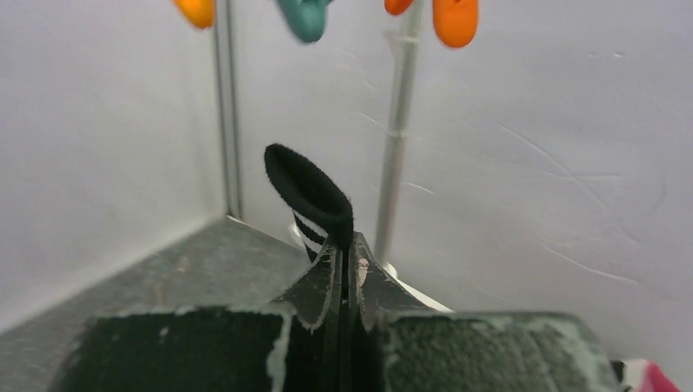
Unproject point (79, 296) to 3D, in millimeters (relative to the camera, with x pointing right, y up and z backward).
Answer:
(-368, -134, -472)

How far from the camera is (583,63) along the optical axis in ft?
1.15

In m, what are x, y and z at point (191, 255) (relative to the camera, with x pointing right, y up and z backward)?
(-0.260, -0.094, -0.569)

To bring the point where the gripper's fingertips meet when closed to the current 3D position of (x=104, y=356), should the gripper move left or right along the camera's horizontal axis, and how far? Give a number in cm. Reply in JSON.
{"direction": "left", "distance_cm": 2.0}

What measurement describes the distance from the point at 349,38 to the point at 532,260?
0.38m

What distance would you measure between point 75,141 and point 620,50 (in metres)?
0.62

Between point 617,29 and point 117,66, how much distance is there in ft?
1.89

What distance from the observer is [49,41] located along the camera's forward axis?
39.7 centimetres

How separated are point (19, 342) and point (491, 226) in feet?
1.92

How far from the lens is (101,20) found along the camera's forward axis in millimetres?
435

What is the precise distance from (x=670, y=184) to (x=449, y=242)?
0.25 meters

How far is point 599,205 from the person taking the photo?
390 millimetres

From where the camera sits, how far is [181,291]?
499 millimetres

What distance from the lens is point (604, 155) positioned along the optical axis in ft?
1.22

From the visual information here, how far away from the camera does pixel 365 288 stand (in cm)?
8.7

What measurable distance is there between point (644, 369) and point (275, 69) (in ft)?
1.99

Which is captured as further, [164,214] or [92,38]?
[164,214]

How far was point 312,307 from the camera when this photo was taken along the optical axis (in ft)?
0.24

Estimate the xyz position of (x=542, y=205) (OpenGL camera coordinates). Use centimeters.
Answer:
(22.8, -1.0, -42.1)

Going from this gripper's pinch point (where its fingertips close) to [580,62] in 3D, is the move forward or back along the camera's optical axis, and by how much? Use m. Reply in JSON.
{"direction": "forward", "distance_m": 0.202}

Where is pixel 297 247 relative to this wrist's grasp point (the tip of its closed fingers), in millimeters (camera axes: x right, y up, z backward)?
(-94, -69, -464)

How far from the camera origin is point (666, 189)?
1.163ft

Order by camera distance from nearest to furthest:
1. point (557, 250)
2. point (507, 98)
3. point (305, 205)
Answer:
point (305, 205) < point (507, 98) < point (557, 250)

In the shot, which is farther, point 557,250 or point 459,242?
point 459,242

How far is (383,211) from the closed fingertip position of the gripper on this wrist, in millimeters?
322

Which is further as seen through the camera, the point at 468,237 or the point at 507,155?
the point at 468,237

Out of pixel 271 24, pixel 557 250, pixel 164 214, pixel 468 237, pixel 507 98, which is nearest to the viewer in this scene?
pixel 507 98
